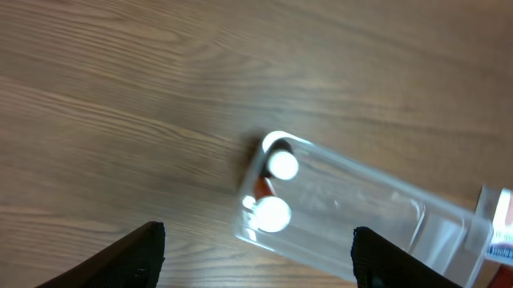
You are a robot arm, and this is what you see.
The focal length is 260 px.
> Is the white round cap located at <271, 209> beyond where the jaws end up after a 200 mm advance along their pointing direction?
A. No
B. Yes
A.
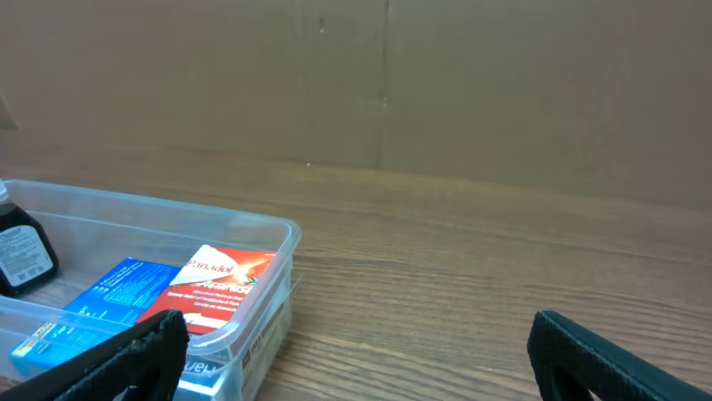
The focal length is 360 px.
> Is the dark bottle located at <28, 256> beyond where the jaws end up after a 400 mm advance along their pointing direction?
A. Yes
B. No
B.
